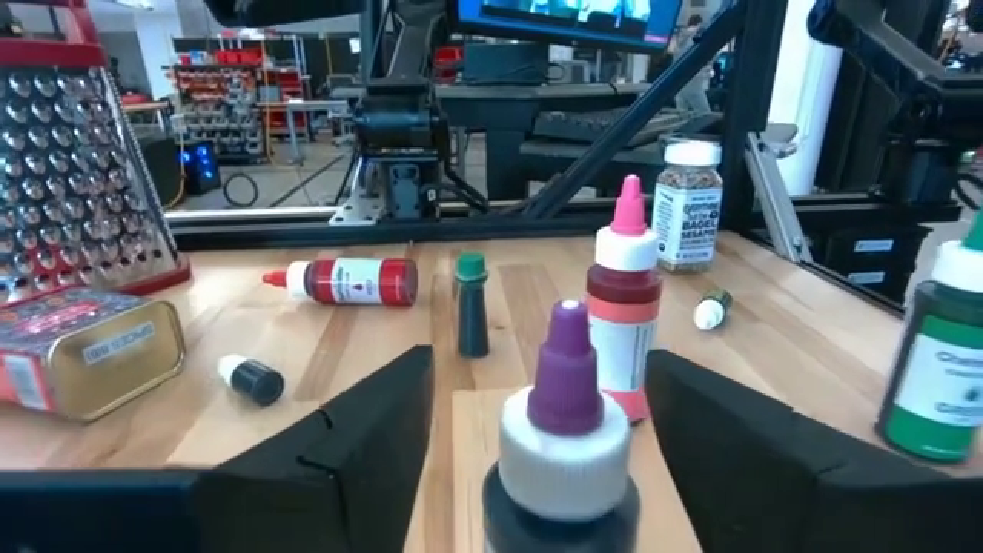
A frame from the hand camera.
### Which direction, right or left, would the green cap at (472, 271) need to go to end up on the other side of the red bottle at (622, 275) as seen by the camera?
right

### Suppose the image were accidentally flipped horizontally. Would the red bottle at (622, 275) then show up to the left or right of the green cap at (472, 271)?
left

### Flicking between left and right images of a stereo camera here, which would appear to jump more: the purple-capped bottle at (558, 493) or the green cap at (472, 271)?
the purple-capped bottle

### If an ultrasonic sensor beside the lens pinged both, which echo would return first: the green cap at (472, 271) or the purple-capped bottle at (558, 493)?
the purple-capped bottle

### Once the picture is rotated 180 degrees, which would have the larger top-origin y pixel value, the purple-capped bottle at (558, 493) or the red bottle at (622, 275)?
the red bottle

